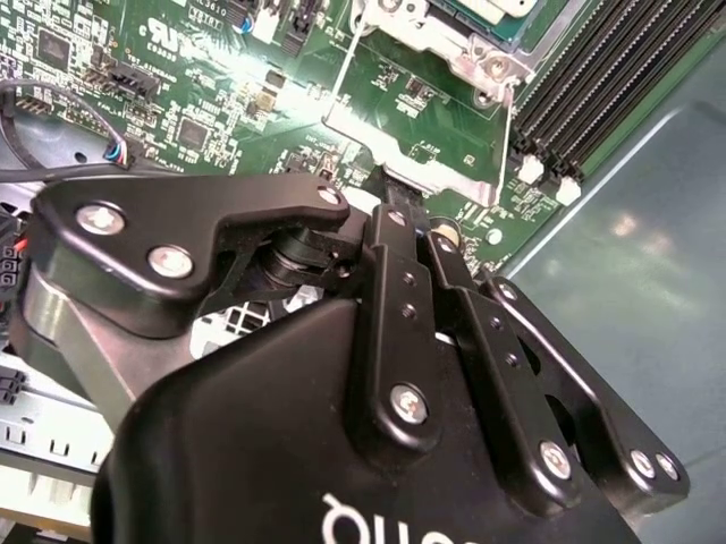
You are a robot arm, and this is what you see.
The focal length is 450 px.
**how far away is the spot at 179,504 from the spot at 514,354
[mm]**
Approximately 70 millimeters.

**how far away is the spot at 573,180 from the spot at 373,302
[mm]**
Approximately 137 millimeters.

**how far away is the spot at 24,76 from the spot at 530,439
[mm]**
Approximately 227 millimeters.

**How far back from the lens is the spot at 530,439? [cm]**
Approximately 7.4 centimeters.

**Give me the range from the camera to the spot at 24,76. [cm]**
Approximately 18.3 centimeters.

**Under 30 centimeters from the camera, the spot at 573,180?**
Yes.

